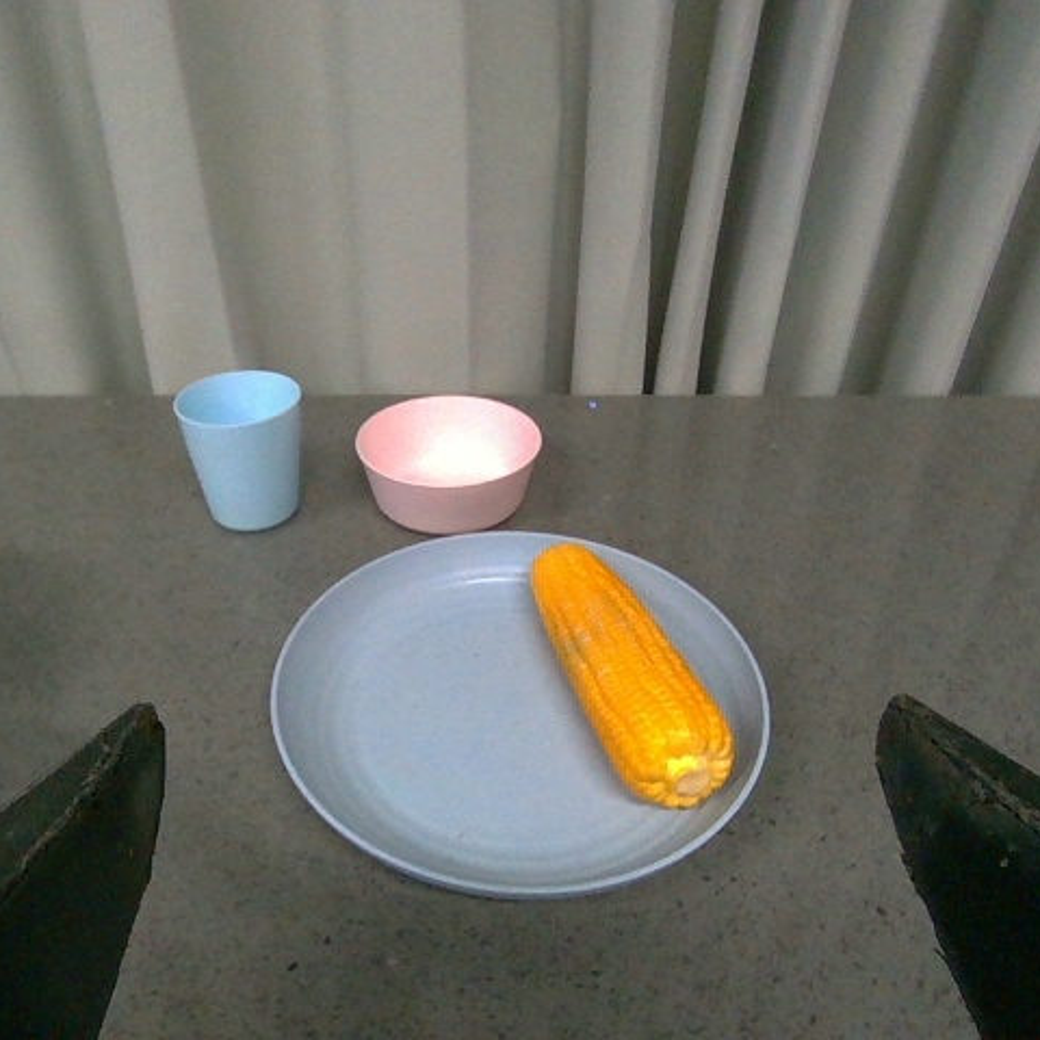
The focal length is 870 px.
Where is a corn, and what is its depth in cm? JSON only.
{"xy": [666, 735], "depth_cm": 34.3}
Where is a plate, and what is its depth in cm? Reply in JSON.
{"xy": [434, 735], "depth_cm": 39.8}
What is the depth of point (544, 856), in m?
0.344
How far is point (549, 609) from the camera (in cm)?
43.1
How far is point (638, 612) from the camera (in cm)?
40.6
